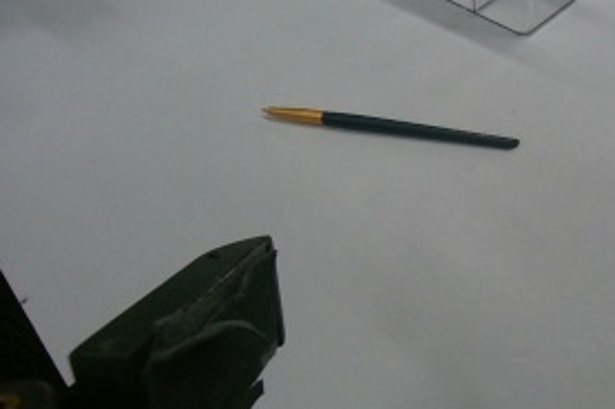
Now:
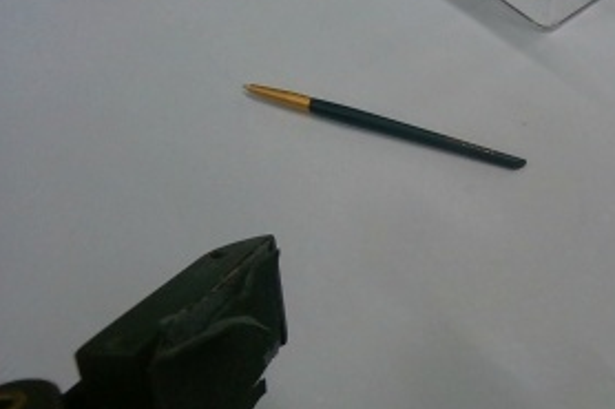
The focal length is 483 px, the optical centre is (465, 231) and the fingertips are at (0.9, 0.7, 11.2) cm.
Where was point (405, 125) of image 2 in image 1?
[407, 123]
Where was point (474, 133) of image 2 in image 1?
[469, 123]
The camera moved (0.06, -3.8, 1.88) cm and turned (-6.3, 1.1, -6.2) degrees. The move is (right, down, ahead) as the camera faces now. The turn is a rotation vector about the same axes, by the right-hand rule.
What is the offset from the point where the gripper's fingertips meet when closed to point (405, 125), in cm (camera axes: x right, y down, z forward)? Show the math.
Same point in image 1: (407, 123)
Lens distortion: small
Without the rotation = (407, 123) rotated by (6.3, -1.1, 6.2) degrees = (411, 59)
Shift in y = 59 − 125 = -66 px
Pixels from centre = 59 − 231 = -172 px
Depth = (focal length × move down − pixels from centre × move ahead) ÷ shift = (483 × (-3.8) − (-172) × 1.88) ÷ (-66) = (-1835.4 − (-323.36)) ÷ (-66) = -1512.04 ÷ (-66) = 22.9 cm
Right of the camera = (x − centre x) × depth ÷ focal length = (405 − 465) × 22.9 ÷ 483 = -2.8 cm
Down from the camera = (y − centre y) × depth ÷ focal length = (125 − 231) × 22.9 ÷ 483 = -5.0 cm
Offset = (right, down, depth) − fingertips = (-2.8, -5.0, 22.9) − (0.9, 0.7, 11.2) = (-3.7, -5.7, 11.7) cm
Between the fingers? no
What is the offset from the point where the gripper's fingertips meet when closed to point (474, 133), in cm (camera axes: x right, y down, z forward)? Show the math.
Same point in image 1: (469, 123)
Lens distortion: small
Without the rotation = (469, 123) rotated by (6.3, -1.1, 6.2) degrees = (475, 66)
Shift in y = 66 − 133 = -67 px
Pixels from centre = 66 − 231 = -165 px
Depth = (focal length × move down − pixels from centre × move ahead) ÷ shift = (483 × (-3.8) − (-165) × 1.88) ÷ (-67) = (-1835.4 − (-310.2)) ÷ (-67) = -1525.2 ÷ (-67) = 22.8 cm
Right of the camera = (x − centre x) × depth ÷ focal length = (474 − 465) × 22.8 ÷ 483 = 0.4 cm
Down from the camera = (y − centre y) × depth ÷ focal length = (133 − 231) × 22.8 ÷ 483 = -4.6 cm
Offset = (right, down, depth) − fingertips = (0.4, -4.6, 22.8) − (0.9, 0.7, 11.2) = (-0.5, -5.3, 11.6) cm
Between the fingers? no
